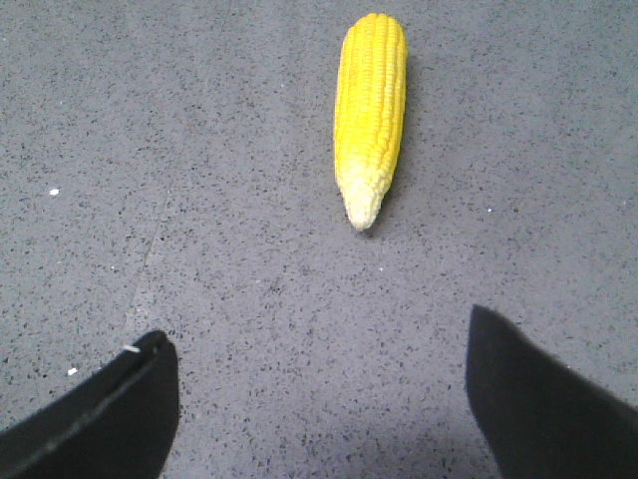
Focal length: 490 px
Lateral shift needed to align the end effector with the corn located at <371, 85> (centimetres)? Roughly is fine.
3 cm right.
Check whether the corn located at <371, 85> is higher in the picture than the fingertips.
Yes.
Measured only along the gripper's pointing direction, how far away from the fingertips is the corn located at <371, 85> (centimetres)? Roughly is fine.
Approx. 25 cm.
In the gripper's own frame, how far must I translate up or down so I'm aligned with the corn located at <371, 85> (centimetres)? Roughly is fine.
4 cm up.
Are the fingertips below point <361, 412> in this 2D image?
No.
